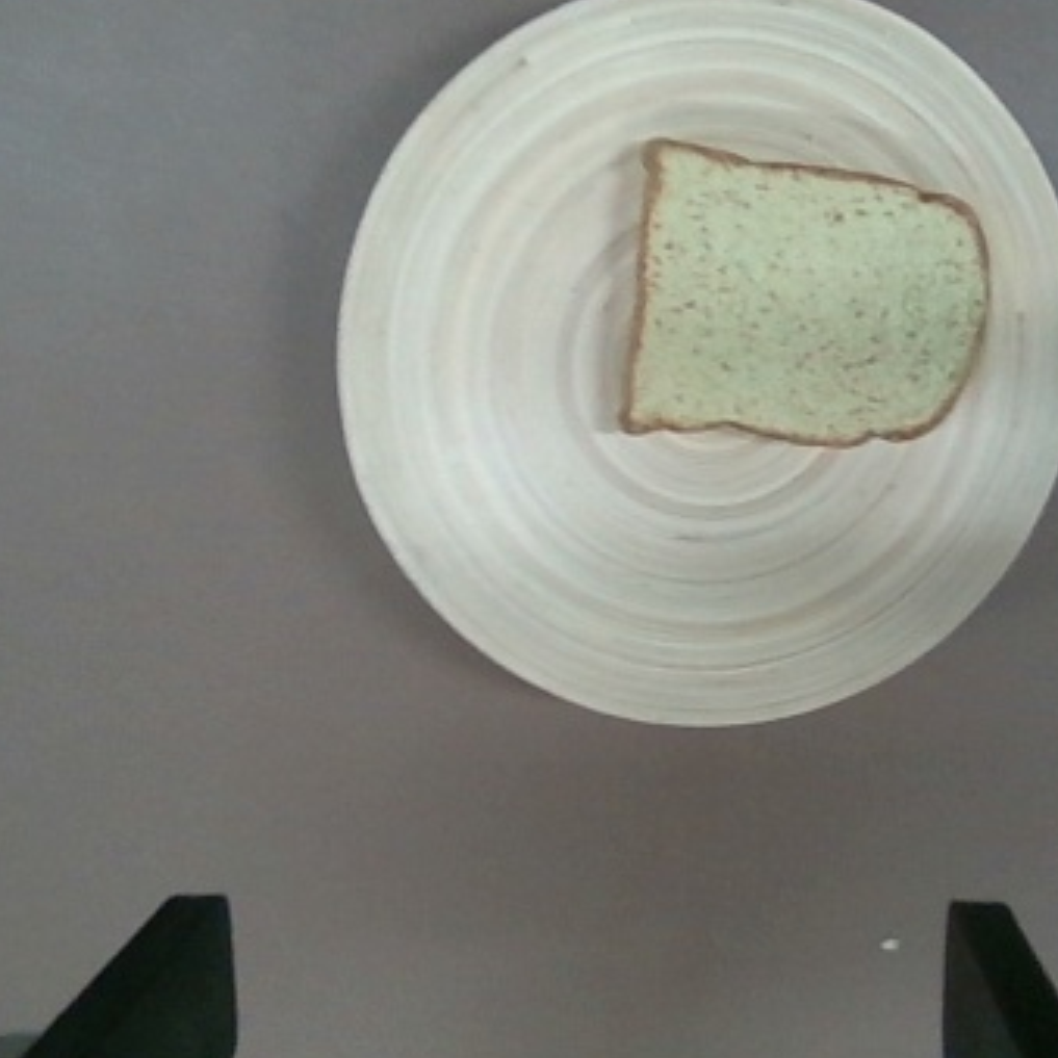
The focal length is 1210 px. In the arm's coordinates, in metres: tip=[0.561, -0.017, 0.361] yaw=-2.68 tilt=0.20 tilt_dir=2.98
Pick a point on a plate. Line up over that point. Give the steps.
Plate: pixel (706, 578)
Spot straight below the gripper: (506, 500)
Gap right in the picture ≈ 0.085 m
Gap up in the picture ≈ -0.039 m
Picture right, in the arm's axes = (cos(yaw), sin(yaw)) = (cos(-2.68), sin(-2.68)) = (-0.895, -0.445)
Picture up, in the arm's axes = (-sin(yaw), cos(yaw)) = (0.445, -0.895)
Move = gap right · picture right + gap up · picture up = 0.085 · (-0.895, -0.445) + (-0.039) · (0.445, -0.895) = (-0.093, -0.003) m
Target = tip + move = (0.561, -0.017) + (-0.093, -0.003) = (0.468, -0.020) m
Length of the move = √((-0.093)² + (-0.003)²) = 0.093 m
Lined up to begin with (within 0.02 m)? 0.093 ≥ 0.02, so no
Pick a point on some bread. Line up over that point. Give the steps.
Bread: pixel (813, 301)
Spot straight below the gripper: (506, 500)
Gap right in the picture ≈ 0.125 m
Gap up in the picture ≈ 0.080 m
Picture right, in the arm's axes = (cos(yaw), sin(yaw)) = (cos(-2.68), sin(-2.68)) = (-0.895, -0.445)
Picture up, in the arm's axes = (-sin(yaw), cos(yaw)) = (0.445, -0.895)
Move = gap right · picture right + gap up · picture up = 0.125 · (-0.895, -0.445) + 0.080 · (0.445, -0.895) = (-0.076, -0.127) m
Target = tip + move = (0.561, -0.017) + (-0.076, -0.127) = (0.485, -0.144) m
Length of the move = √((-0.076)² + (-0.127)²) = 0.148 m
Lined up to begin with (within 0.02 m)? 0.148 ≥ 0.02, so no
